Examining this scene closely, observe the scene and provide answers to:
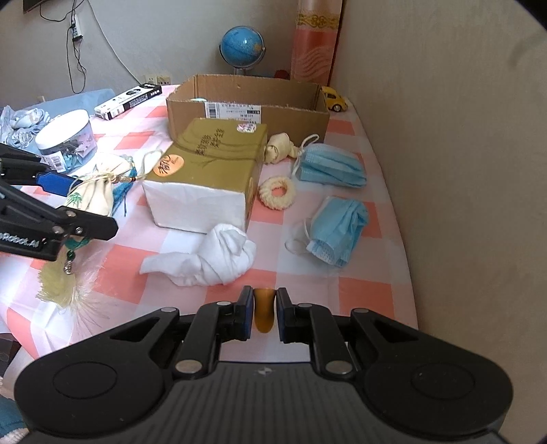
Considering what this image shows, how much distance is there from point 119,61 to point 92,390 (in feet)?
5.74

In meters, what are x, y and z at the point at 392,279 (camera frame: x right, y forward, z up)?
(0.128, 0.231, -0.045)

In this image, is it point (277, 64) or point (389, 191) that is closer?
point (389, 191)

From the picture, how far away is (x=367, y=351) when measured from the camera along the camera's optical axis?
0.07m

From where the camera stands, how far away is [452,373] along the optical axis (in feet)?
0.15

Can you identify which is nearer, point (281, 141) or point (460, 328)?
point (460, 328)

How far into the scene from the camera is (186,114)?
0.32 meters

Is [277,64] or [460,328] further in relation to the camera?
[277,64]

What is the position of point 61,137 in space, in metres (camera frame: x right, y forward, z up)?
(-0.300, 0.264, 0.142)

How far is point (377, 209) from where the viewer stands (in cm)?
29.4

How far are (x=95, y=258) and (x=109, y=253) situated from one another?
1.7 centimetres

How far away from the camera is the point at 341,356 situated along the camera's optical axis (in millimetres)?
61

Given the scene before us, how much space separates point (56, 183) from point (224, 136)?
17.9cm

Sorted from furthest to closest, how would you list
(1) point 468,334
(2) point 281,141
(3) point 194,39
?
(3) point 194,39, (2) point 281,141, (1) point 468,334

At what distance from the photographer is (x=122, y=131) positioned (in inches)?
15.26

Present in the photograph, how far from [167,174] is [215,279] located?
0.340ft

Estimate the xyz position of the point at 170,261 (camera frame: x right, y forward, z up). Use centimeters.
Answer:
(-7.3, 18.7, -2.1)

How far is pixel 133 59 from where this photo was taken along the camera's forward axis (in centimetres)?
110.7

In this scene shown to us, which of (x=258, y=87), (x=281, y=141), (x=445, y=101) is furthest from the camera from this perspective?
(x=258, y=87)

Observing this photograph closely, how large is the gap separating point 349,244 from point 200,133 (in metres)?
0.20

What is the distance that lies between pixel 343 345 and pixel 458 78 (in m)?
0.27

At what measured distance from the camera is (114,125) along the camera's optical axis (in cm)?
40.5

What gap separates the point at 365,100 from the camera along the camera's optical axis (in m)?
0.45
